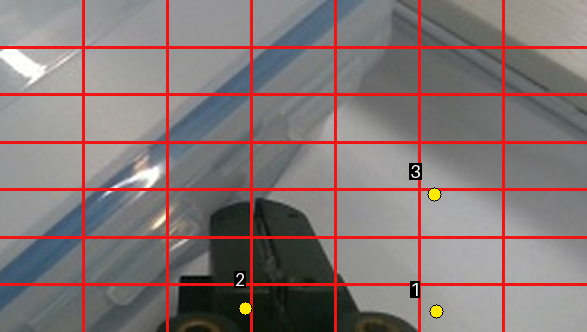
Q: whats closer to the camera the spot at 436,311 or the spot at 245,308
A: The spot at 245,308.
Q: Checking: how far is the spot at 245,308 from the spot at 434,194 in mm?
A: 100 millimetres.
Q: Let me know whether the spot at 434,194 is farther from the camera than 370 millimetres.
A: No.
